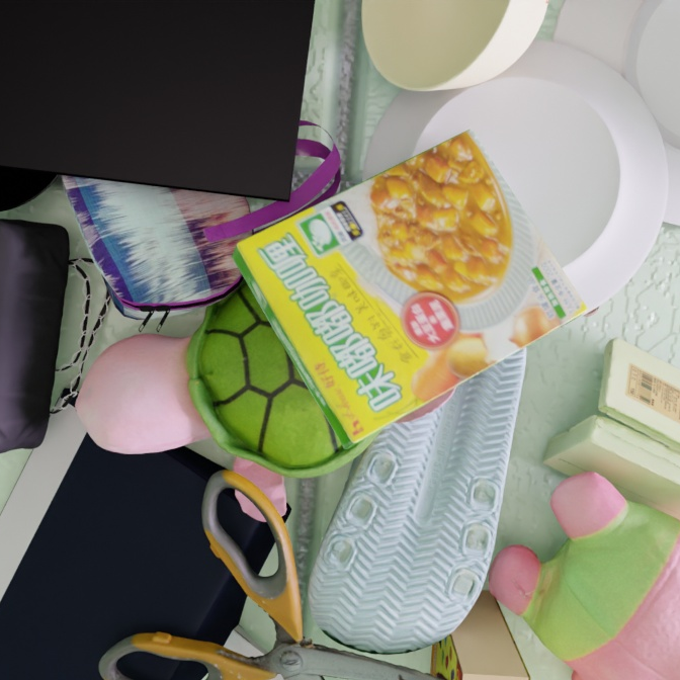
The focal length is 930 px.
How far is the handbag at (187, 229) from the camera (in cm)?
59.1
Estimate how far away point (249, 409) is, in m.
0.545
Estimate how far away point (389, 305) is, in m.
0.529
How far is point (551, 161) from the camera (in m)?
0.576
